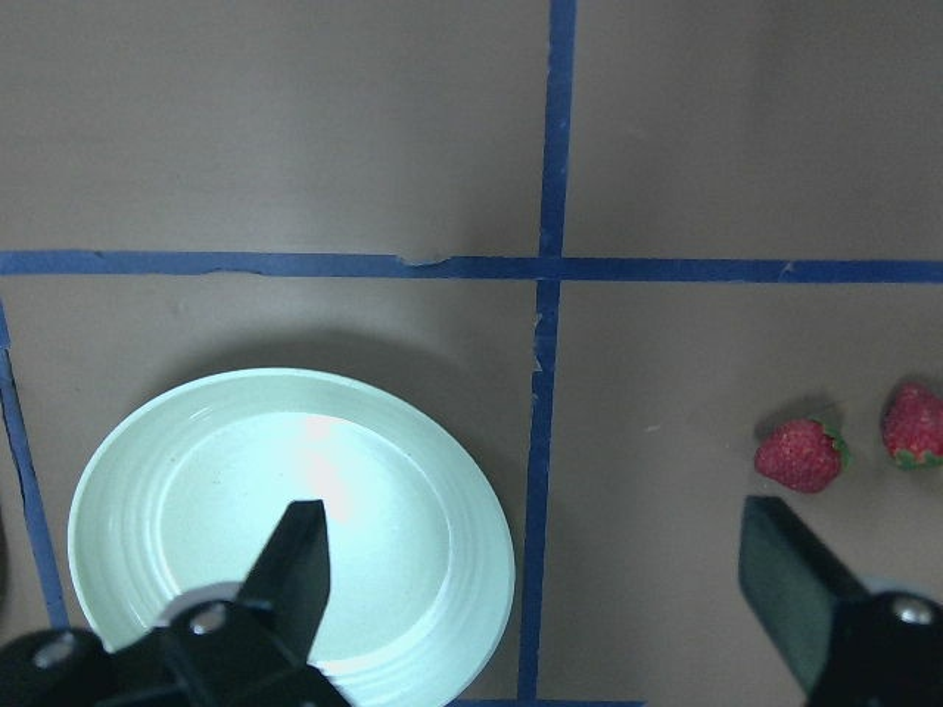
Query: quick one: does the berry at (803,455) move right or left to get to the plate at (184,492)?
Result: left
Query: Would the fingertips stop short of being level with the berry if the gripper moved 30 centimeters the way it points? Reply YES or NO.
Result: NO
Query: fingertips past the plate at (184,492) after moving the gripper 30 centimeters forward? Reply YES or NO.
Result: YES
